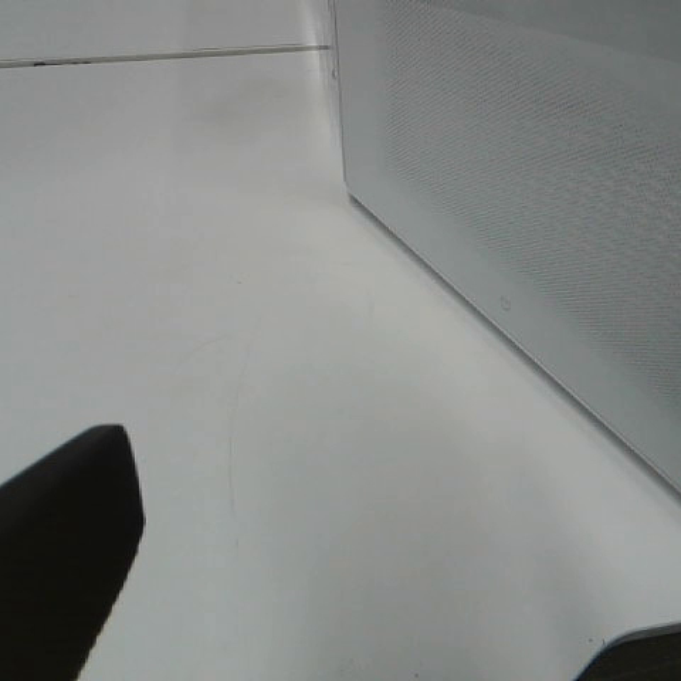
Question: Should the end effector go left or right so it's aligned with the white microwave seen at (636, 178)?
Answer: right

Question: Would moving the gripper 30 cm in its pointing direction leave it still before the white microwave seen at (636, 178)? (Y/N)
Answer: N

